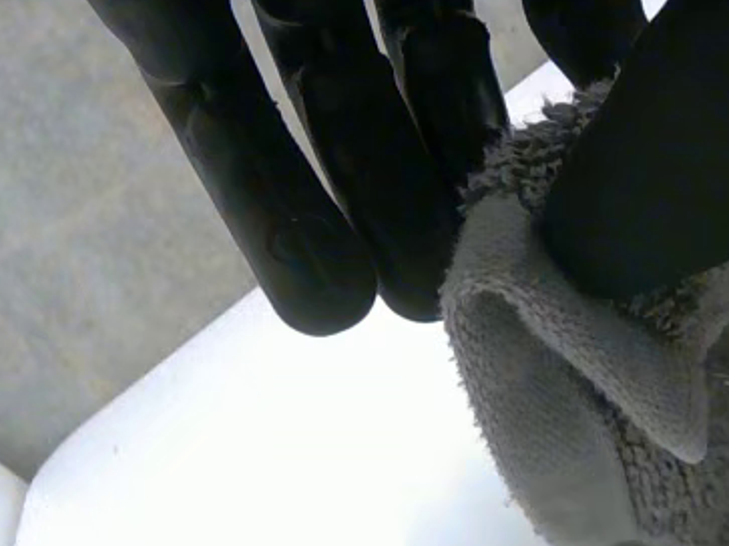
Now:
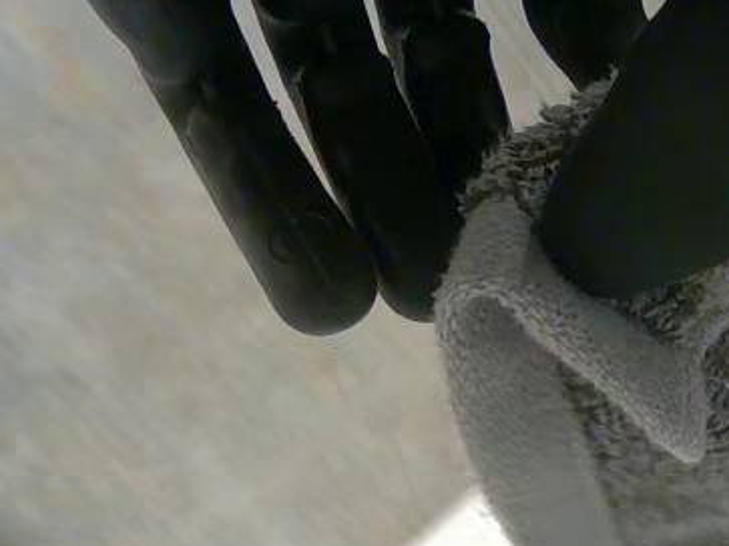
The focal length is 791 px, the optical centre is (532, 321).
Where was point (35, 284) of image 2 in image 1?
out of view
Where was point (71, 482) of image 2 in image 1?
out of view
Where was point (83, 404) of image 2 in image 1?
out of view
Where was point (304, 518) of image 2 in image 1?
[123, 257]
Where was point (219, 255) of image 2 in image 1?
out of view
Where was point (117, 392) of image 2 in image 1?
out of view
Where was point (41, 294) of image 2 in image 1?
out of view
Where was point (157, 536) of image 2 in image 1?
out of view
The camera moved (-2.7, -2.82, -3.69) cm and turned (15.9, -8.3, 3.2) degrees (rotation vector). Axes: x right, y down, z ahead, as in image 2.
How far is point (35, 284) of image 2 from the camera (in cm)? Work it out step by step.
Match in image 1: out of view, so can't triangulate
Depth by eye ~ 56.7 cm
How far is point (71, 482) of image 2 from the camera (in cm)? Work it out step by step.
Match in image 1: out of view, so can't triangulate
Depth by eye ~ 58.6 cm
